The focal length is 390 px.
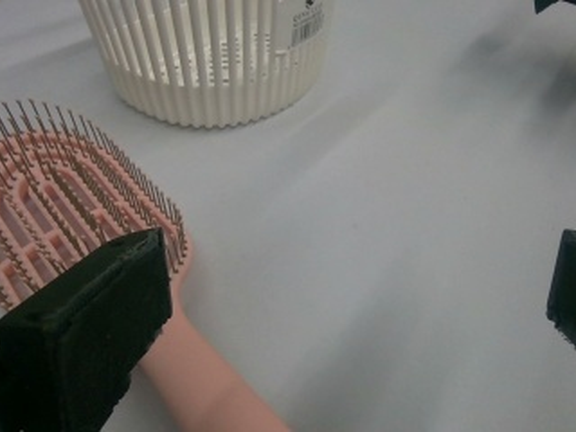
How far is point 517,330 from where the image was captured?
0.567 feet

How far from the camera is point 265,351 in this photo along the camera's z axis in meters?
0.162

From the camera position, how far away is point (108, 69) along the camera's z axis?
0.758ft

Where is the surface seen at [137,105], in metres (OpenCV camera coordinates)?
(-0.088, -0.065, 0.238)

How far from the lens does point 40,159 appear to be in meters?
0.196

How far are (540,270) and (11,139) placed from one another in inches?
10.71

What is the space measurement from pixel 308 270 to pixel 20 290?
117mm

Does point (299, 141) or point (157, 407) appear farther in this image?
point (299, 141)

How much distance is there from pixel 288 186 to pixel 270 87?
6.0 centimetres

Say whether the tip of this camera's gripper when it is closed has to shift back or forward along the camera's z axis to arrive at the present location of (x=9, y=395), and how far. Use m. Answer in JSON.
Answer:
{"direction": "back", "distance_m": 0.054}

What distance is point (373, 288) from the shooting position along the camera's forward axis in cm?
18.3

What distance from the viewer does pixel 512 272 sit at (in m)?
0.193

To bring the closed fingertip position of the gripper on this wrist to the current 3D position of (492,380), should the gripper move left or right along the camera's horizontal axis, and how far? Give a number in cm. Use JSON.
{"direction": "right", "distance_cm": 6.7}

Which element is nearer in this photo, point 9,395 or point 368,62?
point 9,395

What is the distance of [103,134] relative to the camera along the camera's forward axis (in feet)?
0.745

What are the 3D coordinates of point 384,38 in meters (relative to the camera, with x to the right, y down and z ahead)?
(0.087, -0.159, 0.343)

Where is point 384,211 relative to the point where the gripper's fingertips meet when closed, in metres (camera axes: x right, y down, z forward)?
(0.033, -0.010, 0.101)

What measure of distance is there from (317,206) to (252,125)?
0.075m

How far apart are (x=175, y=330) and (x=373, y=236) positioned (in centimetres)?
10.7

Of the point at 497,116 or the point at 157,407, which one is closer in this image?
the point at 157,407

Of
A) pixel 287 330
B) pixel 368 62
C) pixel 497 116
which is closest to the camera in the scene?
pixel 287 330

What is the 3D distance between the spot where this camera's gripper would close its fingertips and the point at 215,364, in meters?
0.070

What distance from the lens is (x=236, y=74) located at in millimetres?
213

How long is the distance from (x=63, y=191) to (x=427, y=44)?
1.022 ft

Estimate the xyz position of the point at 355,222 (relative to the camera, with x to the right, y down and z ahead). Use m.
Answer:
(0.036, 0.003, 0.207)

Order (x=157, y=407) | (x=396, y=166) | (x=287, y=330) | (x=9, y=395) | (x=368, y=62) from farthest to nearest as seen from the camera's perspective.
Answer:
(x=368, y=62) → (x=396, y=166) → (x=287, y=330) → (x=157, y=407) → (x=9, y=395)

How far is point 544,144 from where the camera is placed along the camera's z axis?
26.2cm
